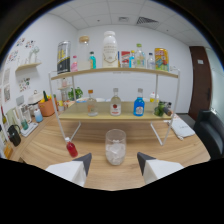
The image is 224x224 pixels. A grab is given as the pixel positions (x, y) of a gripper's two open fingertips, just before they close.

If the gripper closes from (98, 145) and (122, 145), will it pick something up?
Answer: No

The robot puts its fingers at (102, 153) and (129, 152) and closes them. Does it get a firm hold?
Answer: No

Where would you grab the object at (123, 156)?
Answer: [[102, 142], [128, 142]]

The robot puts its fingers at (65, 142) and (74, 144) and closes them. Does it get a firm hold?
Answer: Yes

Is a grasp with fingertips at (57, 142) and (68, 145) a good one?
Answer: No

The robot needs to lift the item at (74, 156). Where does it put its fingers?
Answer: [[62, 143], [76, 145]]

